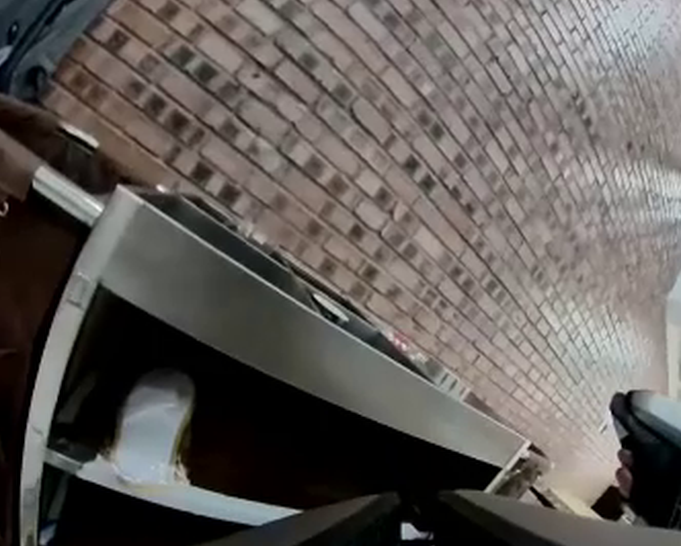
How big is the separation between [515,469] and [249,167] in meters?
0.902

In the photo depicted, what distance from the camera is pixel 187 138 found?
2.182ft

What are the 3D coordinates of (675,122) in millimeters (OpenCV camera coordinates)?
(1763, -993, 1077)

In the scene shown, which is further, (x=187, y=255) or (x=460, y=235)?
(x=460, y=235)

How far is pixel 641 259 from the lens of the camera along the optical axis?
1237mm

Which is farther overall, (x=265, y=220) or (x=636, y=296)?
(x=636, y=296)

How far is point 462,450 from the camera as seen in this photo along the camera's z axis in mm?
425

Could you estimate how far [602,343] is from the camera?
132.7cm

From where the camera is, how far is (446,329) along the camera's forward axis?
38.44 inches

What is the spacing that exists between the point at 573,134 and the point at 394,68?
718mm

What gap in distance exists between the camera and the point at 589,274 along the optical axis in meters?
1.129

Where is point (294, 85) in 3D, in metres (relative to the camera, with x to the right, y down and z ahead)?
(-0.118, -0.427, 0.696)

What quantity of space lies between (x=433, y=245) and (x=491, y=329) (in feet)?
1.412

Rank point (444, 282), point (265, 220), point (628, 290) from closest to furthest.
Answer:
point (265, 220)
point (444, 282)
point (628, 290)

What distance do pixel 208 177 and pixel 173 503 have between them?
2.030 ft

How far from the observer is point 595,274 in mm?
1141

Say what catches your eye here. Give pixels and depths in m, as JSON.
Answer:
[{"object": "white slipper", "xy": [154, 425], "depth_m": 0.390}]

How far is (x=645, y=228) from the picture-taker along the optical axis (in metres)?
1.182
